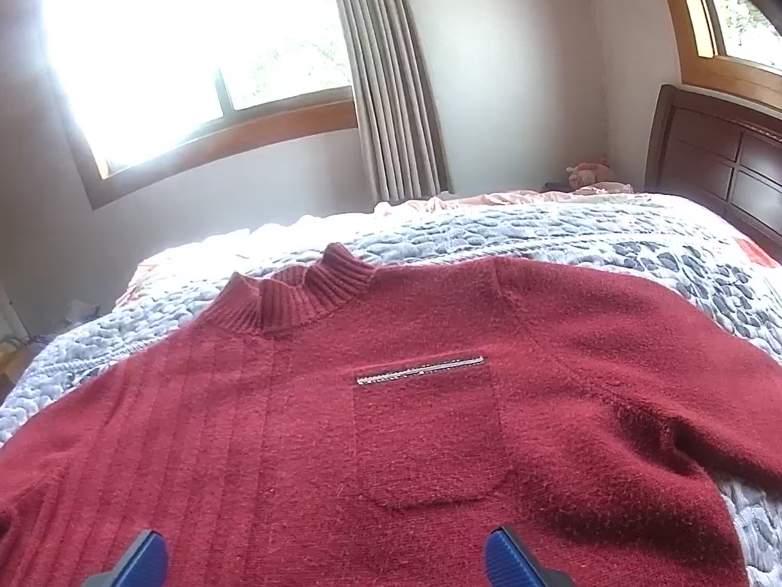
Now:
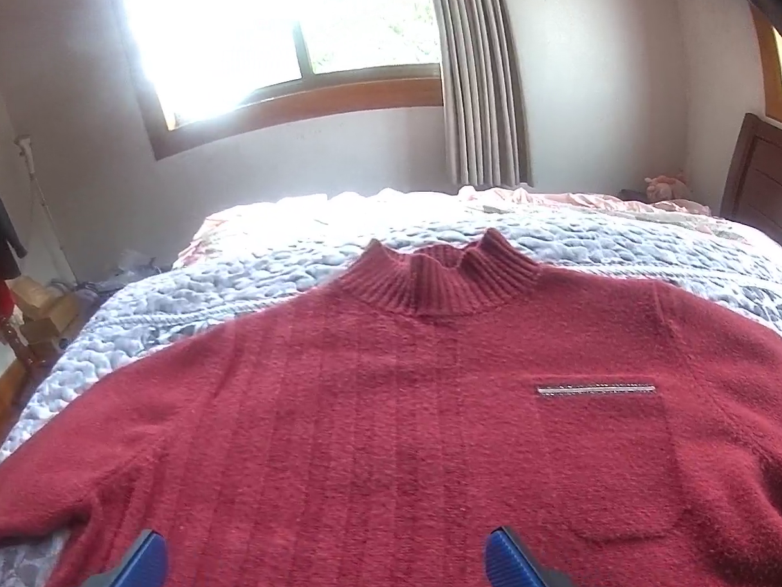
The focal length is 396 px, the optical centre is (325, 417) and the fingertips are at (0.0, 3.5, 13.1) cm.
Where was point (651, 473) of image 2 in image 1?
[469, 440]
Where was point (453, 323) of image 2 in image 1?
[291, 335]
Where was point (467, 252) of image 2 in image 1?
[309, 269]
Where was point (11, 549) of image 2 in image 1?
out of view
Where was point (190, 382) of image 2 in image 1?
[90, 415]
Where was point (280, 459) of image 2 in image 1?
[145, 466]
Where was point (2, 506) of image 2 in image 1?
out of view
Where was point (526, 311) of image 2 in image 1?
[357, 312]
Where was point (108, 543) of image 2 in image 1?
[23, 544]
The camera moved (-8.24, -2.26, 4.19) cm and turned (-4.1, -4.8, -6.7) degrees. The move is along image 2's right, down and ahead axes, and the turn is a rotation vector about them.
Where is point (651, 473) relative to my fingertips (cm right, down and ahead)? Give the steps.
In image 1: (469, 440)
Lens distortion: too large to triangulate
Estimated depth ≈ 15.9 cm
Right of the camera ≈ 17.7 cm
Down from the camera ≈ 3.1 cm
Offset = (right, down, depth) - fingertips = (17.7, 3.1, 15.9) - (0.0, 3.5, 13.1) = (17.7, -0.4, 2.8) cm
Would closing now pinch that exact spot? no
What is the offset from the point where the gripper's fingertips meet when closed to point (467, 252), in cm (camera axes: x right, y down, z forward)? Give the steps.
In image 1: (309, 269)
Lens distortion: too large to triangulate
Estimated depth ≈ 28.1 cm
Right of the camera ≈ 11.3 cm
Down from the camera ≈ -13.1 cm
Offset = (right, down, depth) - fingertips = (11.3, -13.1, 28.1) - (0.0, 3.5, 13.1) = (11.3, -16.6, 15.0) cm
Would closing now pinch that exact spot? no
